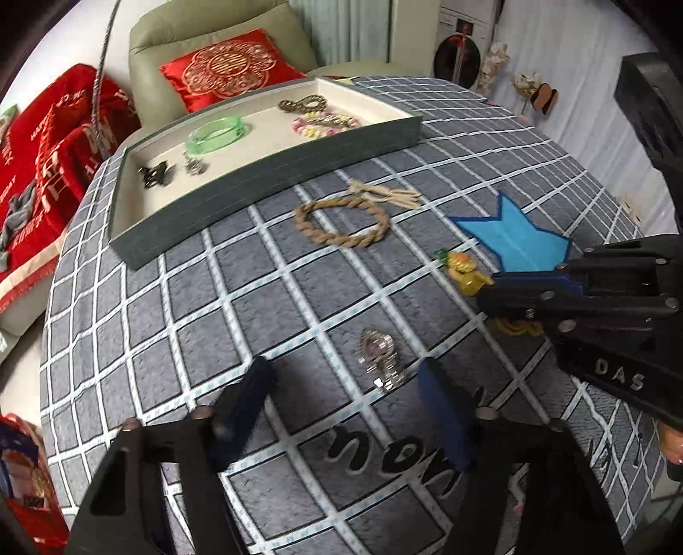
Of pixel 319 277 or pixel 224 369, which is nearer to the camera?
pixel 224 369

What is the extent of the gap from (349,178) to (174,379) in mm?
191

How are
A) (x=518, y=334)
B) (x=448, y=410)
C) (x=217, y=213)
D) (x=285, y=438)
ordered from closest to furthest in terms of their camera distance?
(x=448, y=410) < (x=285, y=438) < (x=518, y=334) < (x=217, y=213)

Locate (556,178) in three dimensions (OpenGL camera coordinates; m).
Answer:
(0.277, 0.149, -0.238)

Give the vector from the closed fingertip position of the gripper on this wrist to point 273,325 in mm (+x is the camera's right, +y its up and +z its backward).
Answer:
(-38, 17, -5)

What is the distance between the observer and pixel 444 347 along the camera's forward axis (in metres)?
0.129

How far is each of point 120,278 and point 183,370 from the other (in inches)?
4.32

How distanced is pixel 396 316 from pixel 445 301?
31mm

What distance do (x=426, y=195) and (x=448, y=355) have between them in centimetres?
12.8

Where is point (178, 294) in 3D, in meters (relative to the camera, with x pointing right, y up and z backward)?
(-0.107, -0.002, -0.145)

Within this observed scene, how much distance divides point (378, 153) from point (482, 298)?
16.4 centimetres

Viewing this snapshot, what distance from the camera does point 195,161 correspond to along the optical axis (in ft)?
0.688

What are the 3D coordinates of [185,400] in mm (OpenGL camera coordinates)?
(-84, -57, -112)

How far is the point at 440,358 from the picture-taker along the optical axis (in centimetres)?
12.6

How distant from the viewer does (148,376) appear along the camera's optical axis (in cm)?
11.7

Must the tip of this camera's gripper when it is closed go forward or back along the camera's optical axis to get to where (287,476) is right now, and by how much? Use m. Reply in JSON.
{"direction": "back", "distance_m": 0.034}

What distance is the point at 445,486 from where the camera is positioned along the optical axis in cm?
9.2

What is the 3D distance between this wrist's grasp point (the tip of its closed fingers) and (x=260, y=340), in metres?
0.045

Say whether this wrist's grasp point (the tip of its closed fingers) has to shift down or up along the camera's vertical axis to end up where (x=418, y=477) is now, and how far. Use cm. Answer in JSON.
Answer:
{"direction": "down", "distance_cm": 5.1}

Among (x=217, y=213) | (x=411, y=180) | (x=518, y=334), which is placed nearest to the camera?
(x=518, y=334)

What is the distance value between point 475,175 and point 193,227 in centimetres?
25.1

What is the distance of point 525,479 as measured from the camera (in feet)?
0.288

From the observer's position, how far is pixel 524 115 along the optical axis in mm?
1328

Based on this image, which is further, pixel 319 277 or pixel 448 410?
pixel 319 277

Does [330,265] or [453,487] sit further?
[330,265]

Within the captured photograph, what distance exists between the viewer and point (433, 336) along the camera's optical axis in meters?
0.133

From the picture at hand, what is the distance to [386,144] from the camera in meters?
0.215
